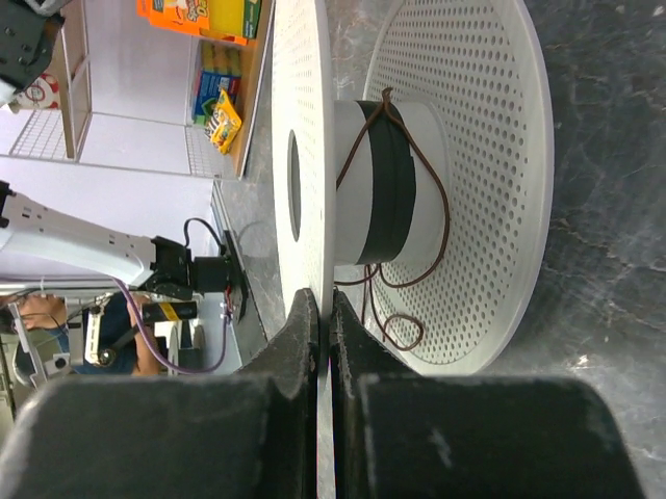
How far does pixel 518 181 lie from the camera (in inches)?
5.42

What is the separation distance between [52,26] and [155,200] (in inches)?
24.00

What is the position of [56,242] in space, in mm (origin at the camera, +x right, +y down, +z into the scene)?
(-352, -10, 517)

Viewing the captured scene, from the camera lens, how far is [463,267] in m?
0.174

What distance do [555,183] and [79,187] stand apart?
0.915 m

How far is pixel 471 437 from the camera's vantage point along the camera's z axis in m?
0.031

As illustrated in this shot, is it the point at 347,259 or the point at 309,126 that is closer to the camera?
the point at 309,126

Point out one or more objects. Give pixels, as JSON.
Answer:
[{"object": "cables", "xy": [446, 216]}]

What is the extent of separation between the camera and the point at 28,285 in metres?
0.920

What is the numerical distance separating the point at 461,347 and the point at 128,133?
2.315 ft

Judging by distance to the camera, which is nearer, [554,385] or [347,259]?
[554,385]

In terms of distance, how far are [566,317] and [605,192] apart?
5.0cm

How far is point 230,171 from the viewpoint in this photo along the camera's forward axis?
68.1cm

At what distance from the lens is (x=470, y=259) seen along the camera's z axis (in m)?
0.168

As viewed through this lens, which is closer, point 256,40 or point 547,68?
point 547,68

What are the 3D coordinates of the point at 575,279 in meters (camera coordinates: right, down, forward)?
(0.096, 0.011, 0.157)

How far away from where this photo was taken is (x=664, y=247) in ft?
0.429

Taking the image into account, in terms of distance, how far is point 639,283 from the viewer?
13.7cm
